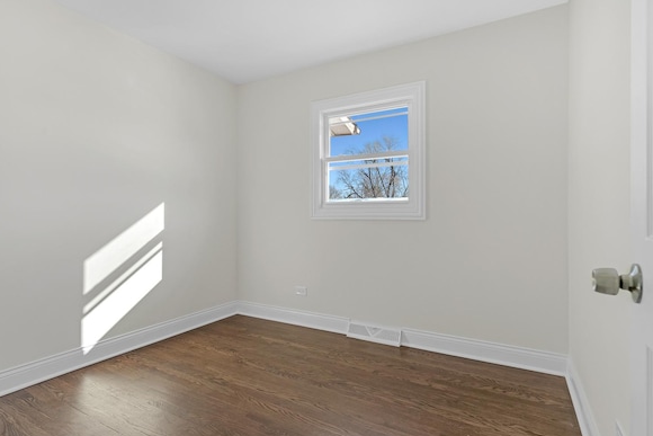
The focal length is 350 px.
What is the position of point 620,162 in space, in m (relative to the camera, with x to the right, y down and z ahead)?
(1.11, -0.21, 1.34)

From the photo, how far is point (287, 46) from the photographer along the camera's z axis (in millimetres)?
3144

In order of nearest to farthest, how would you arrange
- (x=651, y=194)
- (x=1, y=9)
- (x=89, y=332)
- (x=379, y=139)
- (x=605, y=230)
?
(x=651, y=194)
(x=605, y=230)
(x=1, y=9)
(x=89, y=332)
(x=379, y=139)

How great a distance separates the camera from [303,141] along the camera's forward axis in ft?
11.9

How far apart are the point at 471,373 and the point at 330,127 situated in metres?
2.52

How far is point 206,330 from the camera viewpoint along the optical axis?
3.46m

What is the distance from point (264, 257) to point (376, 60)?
2334mm

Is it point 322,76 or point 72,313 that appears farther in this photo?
point 322,76

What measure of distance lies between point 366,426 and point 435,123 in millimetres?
2318

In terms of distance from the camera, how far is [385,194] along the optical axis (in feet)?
10.8

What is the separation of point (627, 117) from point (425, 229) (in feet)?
6.00

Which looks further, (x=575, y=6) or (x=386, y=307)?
(x=386, y=307)

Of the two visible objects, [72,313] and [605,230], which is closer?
[605,230]

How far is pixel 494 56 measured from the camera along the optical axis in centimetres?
274

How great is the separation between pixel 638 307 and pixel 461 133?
236 centimetres

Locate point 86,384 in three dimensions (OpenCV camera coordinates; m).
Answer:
(-1.62, 1.12, 2.33)

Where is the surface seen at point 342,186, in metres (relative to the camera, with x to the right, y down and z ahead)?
(0.16, -0.32, 3.54)

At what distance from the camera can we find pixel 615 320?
1.41 m

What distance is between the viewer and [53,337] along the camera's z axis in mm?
2442

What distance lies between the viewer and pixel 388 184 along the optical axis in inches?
129

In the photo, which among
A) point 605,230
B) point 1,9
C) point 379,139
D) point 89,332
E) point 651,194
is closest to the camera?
point 651,194

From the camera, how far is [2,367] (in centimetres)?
219

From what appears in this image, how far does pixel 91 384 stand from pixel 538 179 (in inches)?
136
